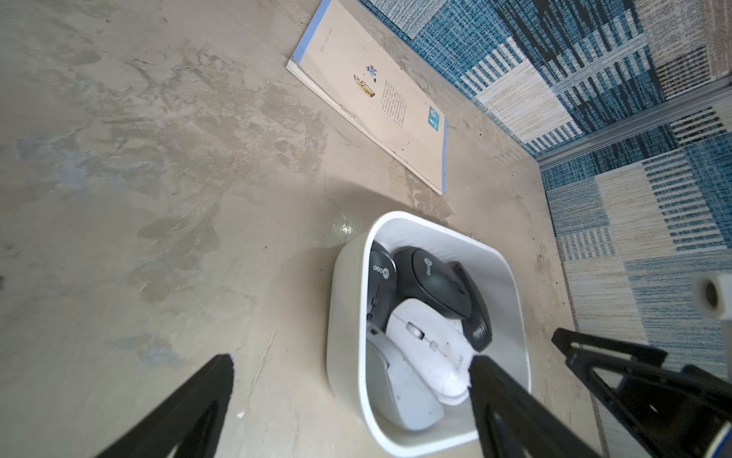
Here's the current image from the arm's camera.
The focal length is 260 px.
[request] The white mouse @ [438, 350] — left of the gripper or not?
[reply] No.
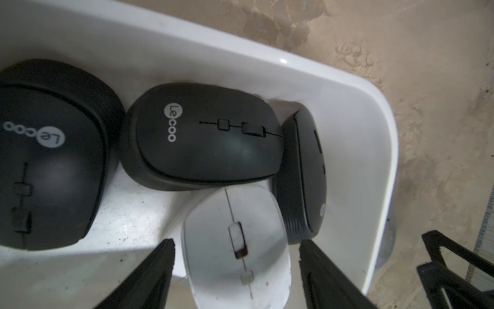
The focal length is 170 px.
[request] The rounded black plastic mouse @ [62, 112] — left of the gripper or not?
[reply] Yes.
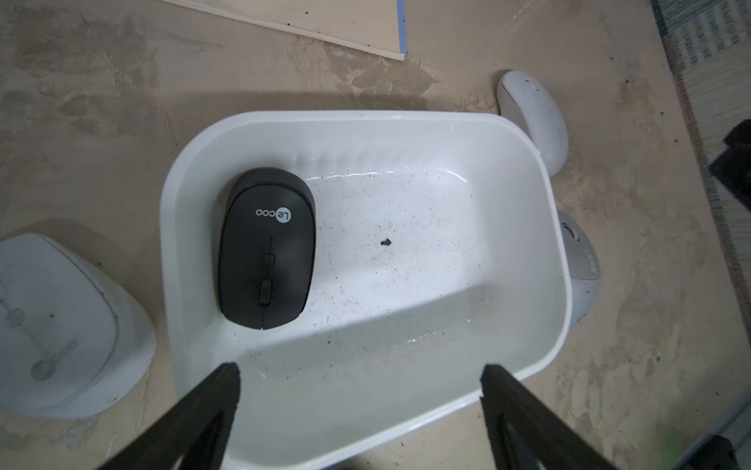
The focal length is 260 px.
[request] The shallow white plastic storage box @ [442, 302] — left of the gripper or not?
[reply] No.
